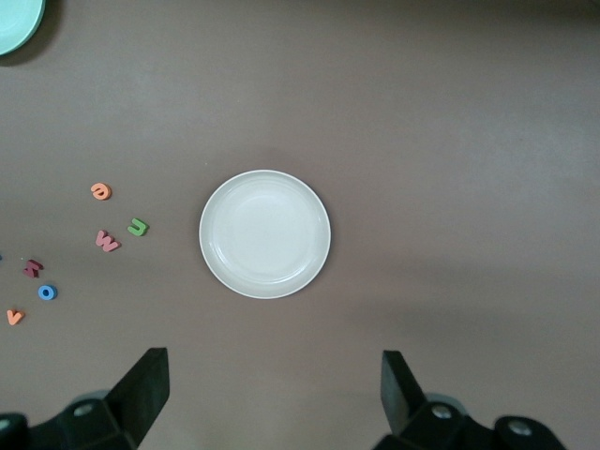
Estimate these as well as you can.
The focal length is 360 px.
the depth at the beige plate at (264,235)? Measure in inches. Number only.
22.4
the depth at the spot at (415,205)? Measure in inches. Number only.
22.2
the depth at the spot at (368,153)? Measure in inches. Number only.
21.8
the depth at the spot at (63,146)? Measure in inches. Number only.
21.9
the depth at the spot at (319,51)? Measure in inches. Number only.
20.9
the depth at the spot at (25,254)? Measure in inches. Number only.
23.1
